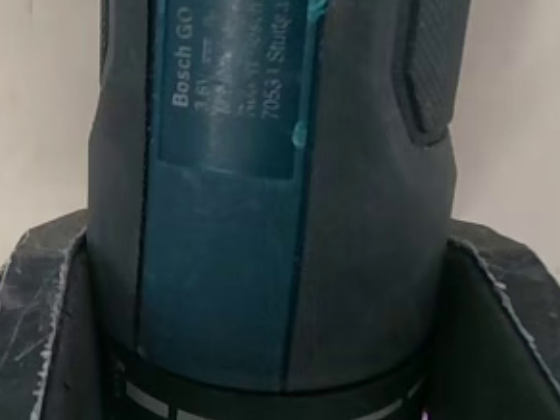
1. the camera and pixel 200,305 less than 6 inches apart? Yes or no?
yes
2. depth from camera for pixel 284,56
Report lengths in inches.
2.5
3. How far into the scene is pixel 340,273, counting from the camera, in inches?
2.8
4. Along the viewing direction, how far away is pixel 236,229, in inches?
2.7
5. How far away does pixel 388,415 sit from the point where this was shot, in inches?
3.2
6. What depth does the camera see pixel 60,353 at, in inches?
2.7
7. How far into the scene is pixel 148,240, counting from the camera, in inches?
2.8
